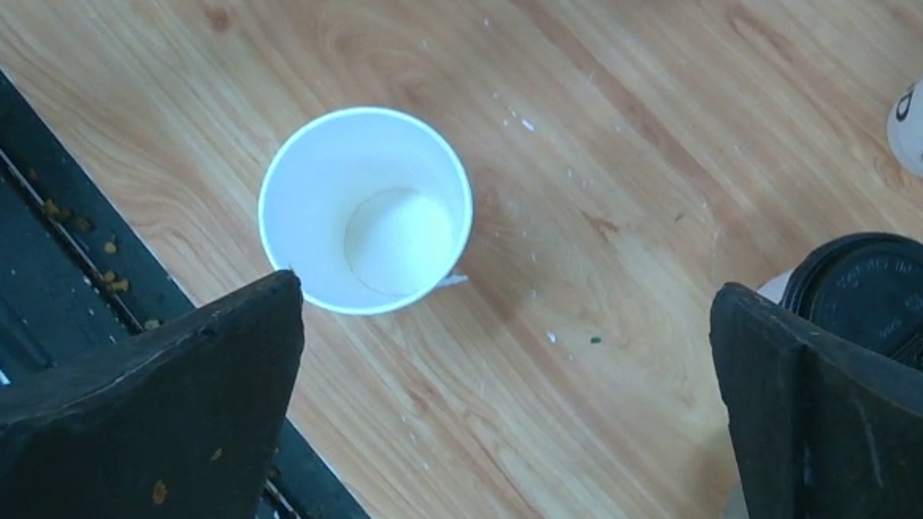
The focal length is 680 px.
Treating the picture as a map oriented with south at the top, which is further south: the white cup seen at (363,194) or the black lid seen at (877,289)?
the white cup
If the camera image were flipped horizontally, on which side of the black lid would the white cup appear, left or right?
right
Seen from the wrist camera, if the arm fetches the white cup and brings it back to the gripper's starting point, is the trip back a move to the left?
no
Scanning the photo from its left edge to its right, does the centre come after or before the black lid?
before
